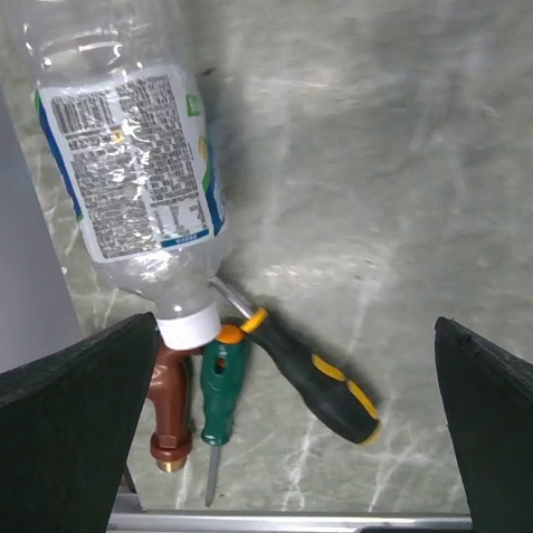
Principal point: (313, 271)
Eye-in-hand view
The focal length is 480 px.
Operator: Find the bottle in the camera frame (x right, y down, z forward) and report its coordinates in centimeters.
Robot: (-8.4, -9.0, 19.1)
